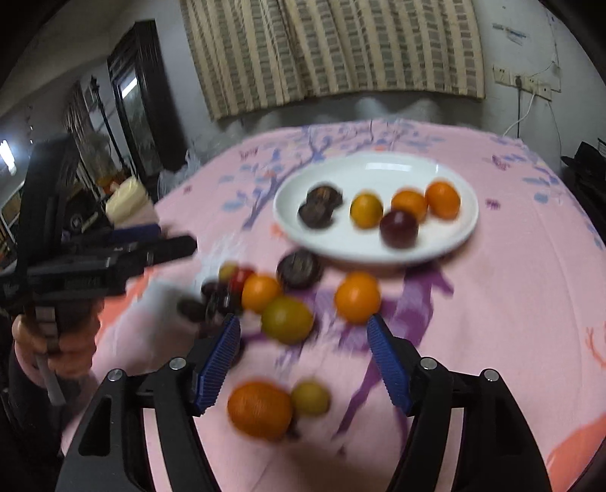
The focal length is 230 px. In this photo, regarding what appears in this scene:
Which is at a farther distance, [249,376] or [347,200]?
[347,200]

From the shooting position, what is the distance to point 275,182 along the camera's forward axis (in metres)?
0.406

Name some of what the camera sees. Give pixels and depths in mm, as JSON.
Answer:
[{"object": "white oval plate", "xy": [379, 167], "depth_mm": 346}, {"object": "orange", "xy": [260, 409], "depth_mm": 116}, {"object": "yellow-green fruit", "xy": [287, 320], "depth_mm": 167}, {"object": "cream lid", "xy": [127, 201], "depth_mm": 281}]

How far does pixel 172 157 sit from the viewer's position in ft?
4.344

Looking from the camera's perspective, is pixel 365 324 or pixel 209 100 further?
pixel 209 100

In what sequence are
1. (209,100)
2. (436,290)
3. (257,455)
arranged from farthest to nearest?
1. (209,100)
2. (436,290)
3. (257,455)

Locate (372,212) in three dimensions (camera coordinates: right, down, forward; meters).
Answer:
(0.073, -0.048, 0.239)

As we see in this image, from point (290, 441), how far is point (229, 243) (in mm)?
249

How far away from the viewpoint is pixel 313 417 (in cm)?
13.3

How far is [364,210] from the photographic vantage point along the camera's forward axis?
24.0cm

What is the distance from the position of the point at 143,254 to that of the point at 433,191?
0.274 m

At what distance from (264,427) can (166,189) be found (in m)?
1.335

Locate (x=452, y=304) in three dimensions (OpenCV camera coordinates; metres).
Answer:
(0.126, 0.040, 0.167)

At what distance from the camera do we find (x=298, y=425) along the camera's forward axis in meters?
0.130

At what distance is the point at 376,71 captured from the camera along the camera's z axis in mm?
689

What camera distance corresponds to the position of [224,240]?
309mm

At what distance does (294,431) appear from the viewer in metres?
0.127

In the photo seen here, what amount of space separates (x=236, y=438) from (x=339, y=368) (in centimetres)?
9.5
